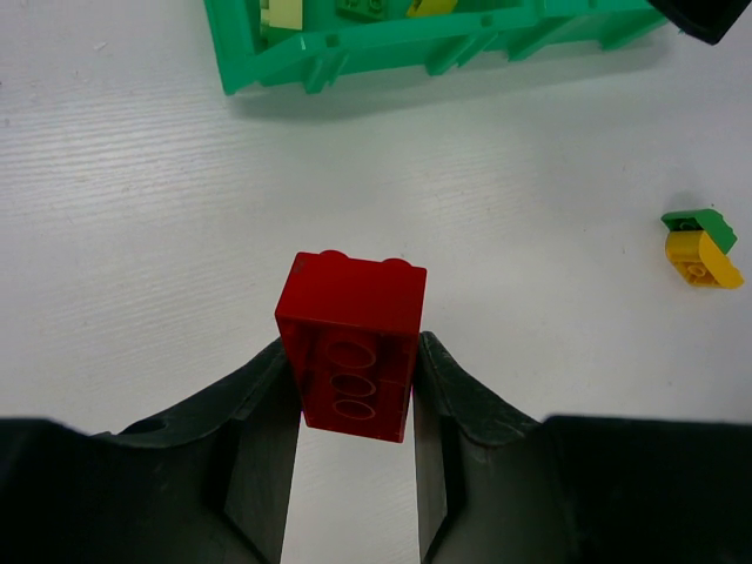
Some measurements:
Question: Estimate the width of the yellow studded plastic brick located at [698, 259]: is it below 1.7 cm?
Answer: No.

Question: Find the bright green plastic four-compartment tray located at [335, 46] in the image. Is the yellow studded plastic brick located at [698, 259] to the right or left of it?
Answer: right

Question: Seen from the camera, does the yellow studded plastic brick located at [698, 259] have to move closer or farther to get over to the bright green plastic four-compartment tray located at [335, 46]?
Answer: closer

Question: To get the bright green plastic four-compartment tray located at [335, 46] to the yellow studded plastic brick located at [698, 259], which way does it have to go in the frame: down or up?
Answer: down

